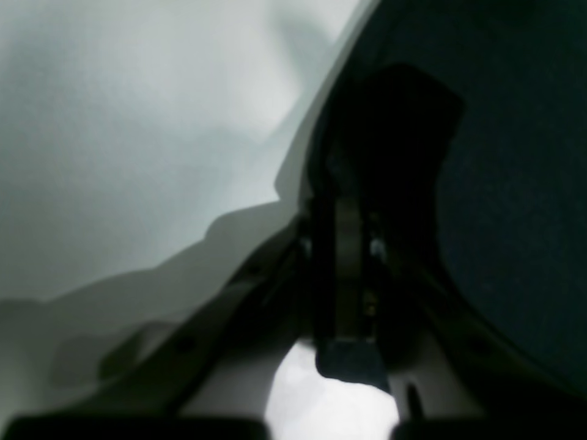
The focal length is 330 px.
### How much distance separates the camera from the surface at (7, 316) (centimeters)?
9.2 cm

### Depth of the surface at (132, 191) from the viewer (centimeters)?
10.1 cm

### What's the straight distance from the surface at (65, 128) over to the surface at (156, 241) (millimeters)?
38 mm

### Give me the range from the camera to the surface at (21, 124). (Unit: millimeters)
93 mm

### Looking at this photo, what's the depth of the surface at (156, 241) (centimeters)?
10.3 cm

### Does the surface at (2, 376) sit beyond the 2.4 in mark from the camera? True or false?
true

